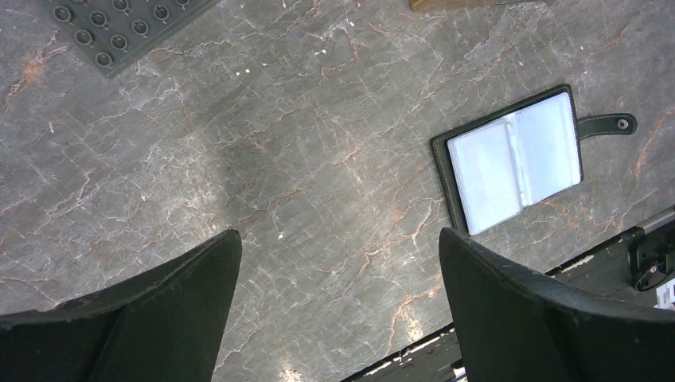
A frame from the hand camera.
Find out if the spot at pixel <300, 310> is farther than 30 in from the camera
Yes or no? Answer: No
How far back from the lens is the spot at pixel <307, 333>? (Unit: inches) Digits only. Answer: 12.3
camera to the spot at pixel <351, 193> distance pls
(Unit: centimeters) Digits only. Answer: 29.7
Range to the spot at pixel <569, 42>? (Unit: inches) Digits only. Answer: 12.9
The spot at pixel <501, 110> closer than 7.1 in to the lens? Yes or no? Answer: No
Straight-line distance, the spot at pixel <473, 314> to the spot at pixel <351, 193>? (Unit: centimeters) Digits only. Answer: 19.4
